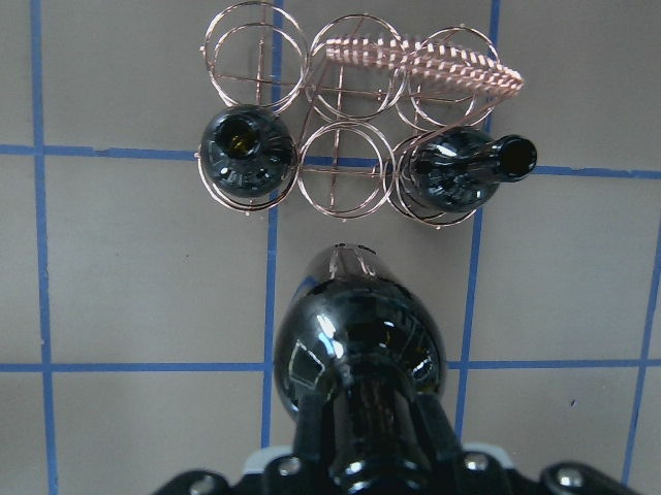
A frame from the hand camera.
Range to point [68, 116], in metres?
0.494 m
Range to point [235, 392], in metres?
0.558 m
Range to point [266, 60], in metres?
0.507 m
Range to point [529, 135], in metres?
0.551 m
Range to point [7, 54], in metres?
0.479 m
